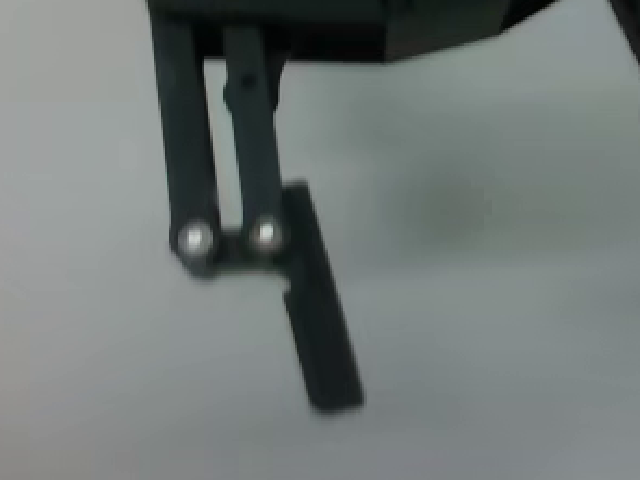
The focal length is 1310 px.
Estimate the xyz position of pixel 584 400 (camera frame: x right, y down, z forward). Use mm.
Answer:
(56, 34, 277)

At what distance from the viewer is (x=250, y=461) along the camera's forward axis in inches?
11.28

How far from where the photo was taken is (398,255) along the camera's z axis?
0.977 feet

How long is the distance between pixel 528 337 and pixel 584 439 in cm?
2.5

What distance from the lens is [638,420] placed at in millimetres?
274

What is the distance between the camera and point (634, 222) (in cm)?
29.1

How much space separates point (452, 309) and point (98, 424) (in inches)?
3.16

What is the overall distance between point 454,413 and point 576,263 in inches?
1.69

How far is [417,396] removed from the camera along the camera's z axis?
285mm

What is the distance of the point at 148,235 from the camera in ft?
1.020

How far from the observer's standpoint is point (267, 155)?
6.78 inches

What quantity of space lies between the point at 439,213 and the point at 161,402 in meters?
0.074

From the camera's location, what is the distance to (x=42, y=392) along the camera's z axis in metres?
0.301

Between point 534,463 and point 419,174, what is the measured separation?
2.83 inches

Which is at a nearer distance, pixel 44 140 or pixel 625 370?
pixel 625 370

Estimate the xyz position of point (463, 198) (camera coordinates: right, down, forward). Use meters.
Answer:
(0.033, -0.009, 0.300)

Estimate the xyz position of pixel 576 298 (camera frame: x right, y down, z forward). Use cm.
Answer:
(5.6, 1.3, 28.6)

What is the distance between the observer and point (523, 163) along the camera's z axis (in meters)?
0.301

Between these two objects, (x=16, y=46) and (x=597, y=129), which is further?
(x=16, y=46)

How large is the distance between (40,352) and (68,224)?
31 millimetres
